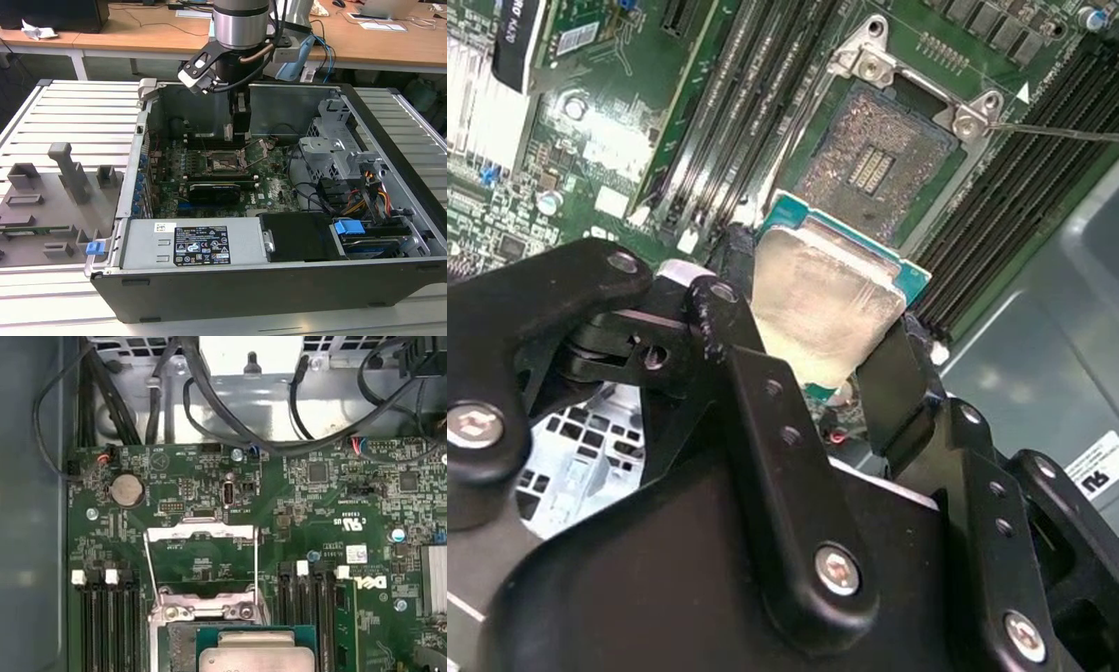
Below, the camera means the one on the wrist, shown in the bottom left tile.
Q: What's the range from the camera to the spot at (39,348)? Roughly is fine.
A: 25 cm
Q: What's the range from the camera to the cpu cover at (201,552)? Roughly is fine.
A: 27 cm
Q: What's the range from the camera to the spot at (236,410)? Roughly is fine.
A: 29 cm
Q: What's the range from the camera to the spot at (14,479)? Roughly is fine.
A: 21 cm
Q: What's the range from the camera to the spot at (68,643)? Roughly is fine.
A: 26 cm
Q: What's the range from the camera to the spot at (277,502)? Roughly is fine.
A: 27 cm
